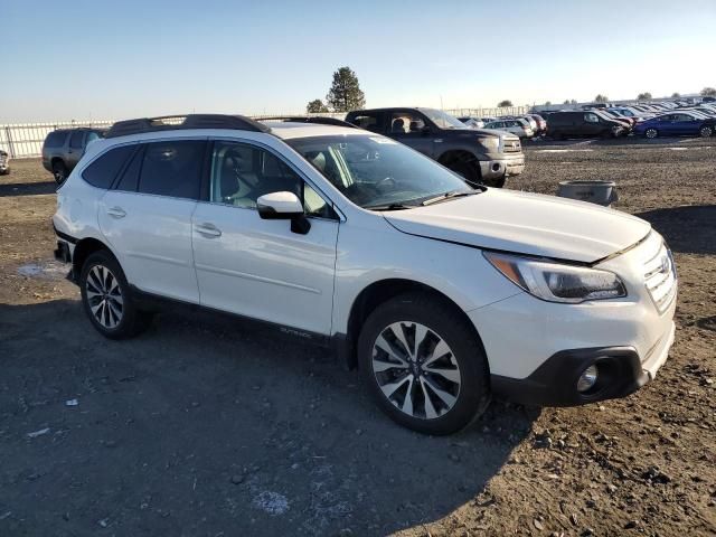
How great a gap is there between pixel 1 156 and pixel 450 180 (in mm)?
23450

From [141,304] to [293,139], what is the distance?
6.36 ft

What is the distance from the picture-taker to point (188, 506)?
3027 mm

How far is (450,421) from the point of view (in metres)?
3.43

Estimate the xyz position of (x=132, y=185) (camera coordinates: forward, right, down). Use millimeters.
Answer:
(5031, -1847, -683)

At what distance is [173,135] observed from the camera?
4.84 m

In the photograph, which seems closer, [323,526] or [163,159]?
[323,526]

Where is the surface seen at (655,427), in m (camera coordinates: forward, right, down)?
(3.57, 1.73, 0.93)

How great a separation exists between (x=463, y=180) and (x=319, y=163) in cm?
135

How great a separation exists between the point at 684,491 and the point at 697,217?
25.3 feet

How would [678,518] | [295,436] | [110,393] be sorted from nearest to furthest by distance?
[678,518], [295,436], [110,393]

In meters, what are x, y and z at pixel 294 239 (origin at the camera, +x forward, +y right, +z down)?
(3.88, -0.40, -0.18)

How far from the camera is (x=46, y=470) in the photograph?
3.39 m

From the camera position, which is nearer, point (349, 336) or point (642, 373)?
point (642, 373)

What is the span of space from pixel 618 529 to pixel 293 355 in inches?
109

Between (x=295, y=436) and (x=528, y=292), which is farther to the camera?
(x=295, y=436)

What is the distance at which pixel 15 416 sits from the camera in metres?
4.04

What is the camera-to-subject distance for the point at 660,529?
2.74 m

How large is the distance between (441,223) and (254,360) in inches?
82.8

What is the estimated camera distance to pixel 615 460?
327cm

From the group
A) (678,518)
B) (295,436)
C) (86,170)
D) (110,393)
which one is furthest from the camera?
(86,170)

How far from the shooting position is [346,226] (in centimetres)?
369

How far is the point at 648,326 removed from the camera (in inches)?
124
